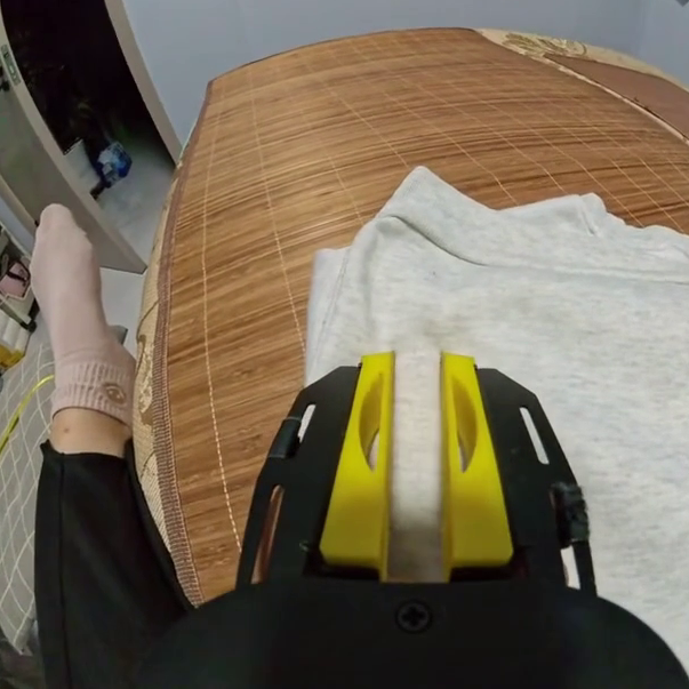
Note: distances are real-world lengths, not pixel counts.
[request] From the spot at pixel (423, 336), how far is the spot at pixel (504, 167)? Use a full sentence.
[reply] Going straight from the spot at pixel (423, 336) to the spot at pixel (504, 167) covers 8.7 inches.
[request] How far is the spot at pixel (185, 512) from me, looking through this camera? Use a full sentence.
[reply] From the viewpoint of this photo, the spot at pixel (185, 512) is 6.6 inches away.
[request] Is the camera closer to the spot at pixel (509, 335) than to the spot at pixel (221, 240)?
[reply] yep
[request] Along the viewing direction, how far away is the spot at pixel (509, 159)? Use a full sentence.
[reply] The spot at pixel (509, 159) has a depth from the camera of 10.8 inches.
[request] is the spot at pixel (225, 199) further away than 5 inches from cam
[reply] yep
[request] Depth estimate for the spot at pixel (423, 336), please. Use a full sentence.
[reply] From the viewpoint of this photo, the spot at pixel (423, 336) is 7.2 inches away.
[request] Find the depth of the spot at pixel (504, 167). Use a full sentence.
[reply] The spot at pixel (504, 167) has a depth from the camera of 10.5 inches.
